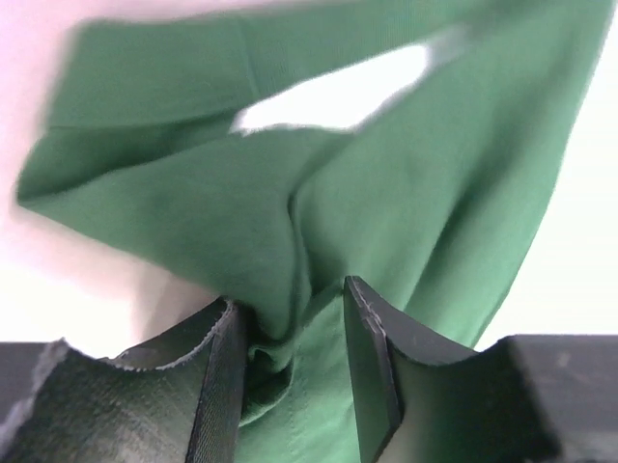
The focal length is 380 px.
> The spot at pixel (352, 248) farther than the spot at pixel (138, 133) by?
3.9 centimeters
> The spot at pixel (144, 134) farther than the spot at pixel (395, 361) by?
4.9 centimeters
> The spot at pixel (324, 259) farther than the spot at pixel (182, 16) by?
4.4 centimeters
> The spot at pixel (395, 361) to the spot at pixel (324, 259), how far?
8.5 centimeters
